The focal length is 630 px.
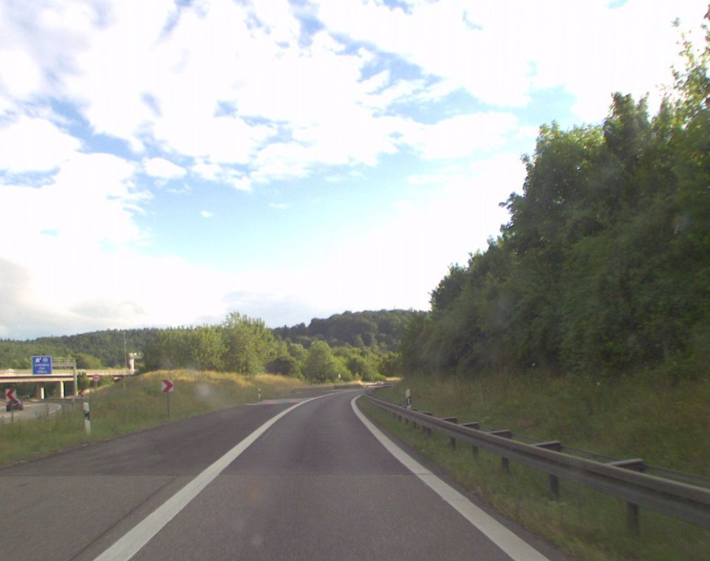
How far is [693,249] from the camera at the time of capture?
17025 mm

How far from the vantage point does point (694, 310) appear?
15545 millimetres

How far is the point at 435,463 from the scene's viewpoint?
11.6m

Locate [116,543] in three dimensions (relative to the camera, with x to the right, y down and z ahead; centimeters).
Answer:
(-228, 246, 555)

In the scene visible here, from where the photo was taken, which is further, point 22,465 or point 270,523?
point 22,465

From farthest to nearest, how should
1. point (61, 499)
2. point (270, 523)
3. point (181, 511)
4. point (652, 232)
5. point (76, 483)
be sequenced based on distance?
point (652, 232)
point (76, 483)
point (61, 499)
point (181, 511)
point (270, 523)

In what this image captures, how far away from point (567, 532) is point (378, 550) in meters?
1.88

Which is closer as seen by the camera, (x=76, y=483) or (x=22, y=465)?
(x=76, y=483)

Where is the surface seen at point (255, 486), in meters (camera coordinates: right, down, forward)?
(-1.49, 2.99, 8.86)

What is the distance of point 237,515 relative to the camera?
686cm

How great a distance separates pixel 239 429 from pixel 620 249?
41.4 feet

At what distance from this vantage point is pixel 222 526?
632 cm

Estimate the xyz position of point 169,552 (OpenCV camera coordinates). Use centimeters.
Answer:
(-170, 244, 533)

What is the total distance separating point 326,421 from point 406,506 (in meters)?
17.0

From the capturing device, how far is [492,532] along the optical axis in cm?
614

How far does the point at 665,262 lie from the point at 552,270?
250 inches

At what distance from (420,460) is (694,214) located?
390 inches

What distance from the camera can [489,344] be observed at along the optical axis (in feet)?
107

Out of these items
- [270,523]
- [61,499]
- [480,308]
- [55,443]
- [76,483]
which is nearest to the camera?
[270,523]

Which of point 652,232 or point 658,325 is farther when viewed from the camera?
point 652,232

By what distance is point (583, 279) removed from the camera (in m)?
19.3

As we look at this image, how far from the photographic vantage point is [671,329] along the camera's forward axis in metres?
15.9

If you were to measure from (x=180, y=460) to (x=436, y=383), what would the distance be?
26.8m
